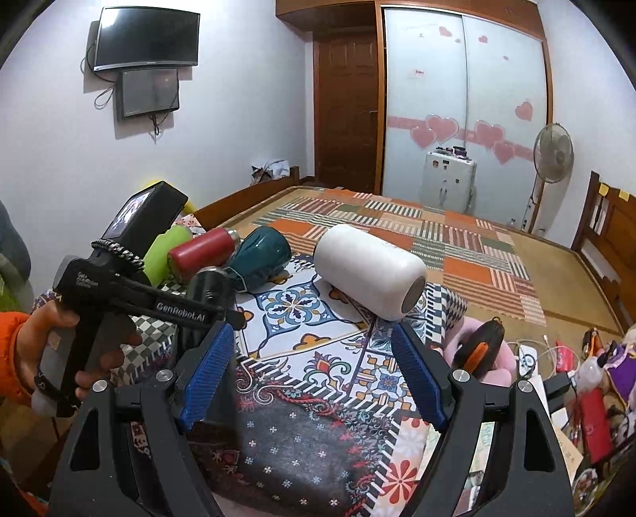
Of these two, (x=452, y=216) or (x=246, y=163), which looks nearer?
(x=452, y=216)

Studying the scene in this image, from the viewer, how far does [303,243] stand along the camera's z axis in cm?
86.9

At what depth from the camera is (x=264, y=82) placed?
179.1 centimetres

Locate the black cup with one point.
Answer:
(207, 294)

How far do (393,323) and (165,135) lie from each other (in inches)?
62.13

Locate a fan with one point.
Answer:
[553,146]

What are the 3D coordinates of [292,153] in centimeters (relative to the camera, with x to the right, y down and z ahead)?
(-20.8, -123.6, 256.3)

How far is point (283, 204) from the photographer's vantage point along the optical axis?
4.064 feet

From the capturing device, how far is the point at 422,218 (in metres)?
1.074

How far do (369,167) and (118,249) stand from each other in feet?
9.266

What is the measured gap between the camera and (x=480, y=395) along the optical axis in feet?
0.197

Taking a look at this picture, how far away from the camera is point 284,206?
47.25 inches

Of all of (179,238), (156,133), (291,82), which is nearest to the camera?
(179,238)

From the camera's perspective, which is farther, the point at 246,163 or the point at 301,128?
the point at 301,128

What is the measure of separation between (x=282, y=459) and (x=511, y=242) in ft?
4.135

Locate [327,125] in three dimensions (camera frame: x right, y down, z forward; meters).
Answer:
(0.194, -1.638, 2.571)

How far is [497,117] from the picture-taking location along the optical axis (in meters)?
1.274

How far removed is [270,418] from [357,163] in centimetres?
283.7

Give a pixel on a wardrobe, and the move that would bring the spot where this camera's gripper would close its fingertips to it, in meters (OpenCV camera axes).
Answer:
(461, 99), offset (1.210, -1.360, 1.231)

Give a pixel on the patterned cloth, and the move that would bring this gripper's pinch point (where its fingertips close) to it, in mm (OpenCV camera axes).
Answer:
(318,357), offset (7, 62, 116)

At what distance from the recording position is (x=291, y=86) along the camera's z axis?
7.076 feet
